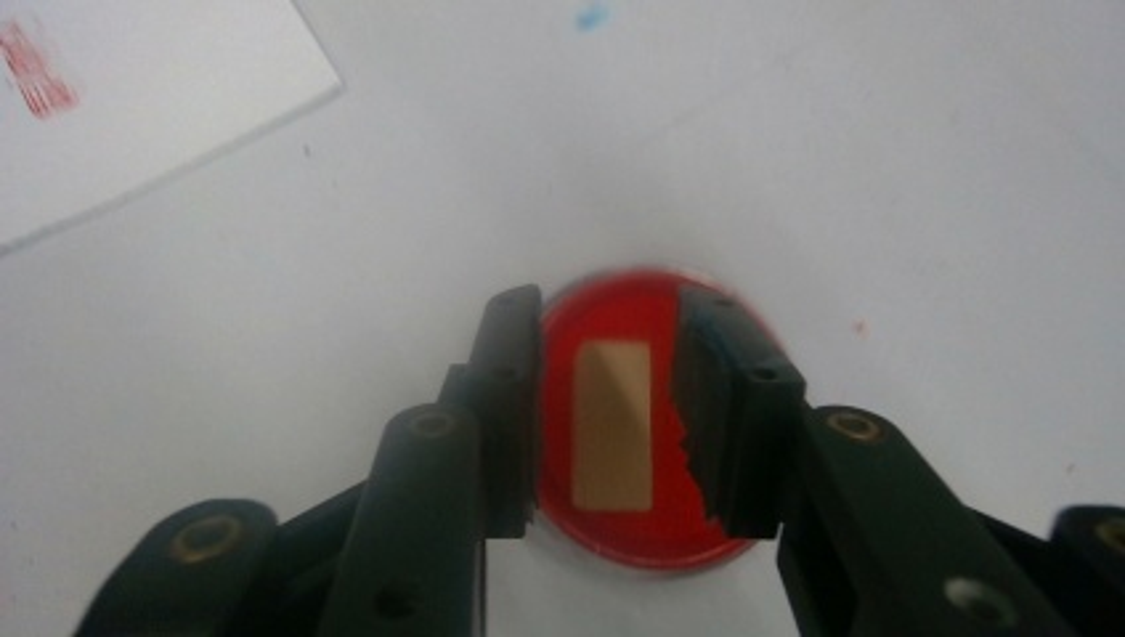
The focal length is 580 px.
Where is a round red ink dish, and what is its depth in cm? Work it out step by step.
Pixel: (659, 534)
Opposite edges: (609, 273), (652, 570)
Span in pixels = √((652 - 609)² + (570 - 273)²) = 300 px
Real span ≈ 7.5 cm
Distance from the camera = focal length × real span / span in pixels = 580 × 7.5 / 300 = 14.5 cm
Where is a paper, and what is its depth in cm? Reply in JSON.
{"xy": [141, 83], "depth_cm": 16.8}
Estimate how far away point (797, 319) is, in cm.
17.3
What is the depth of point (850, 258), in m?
0.180
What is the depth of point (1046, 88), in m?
0.203
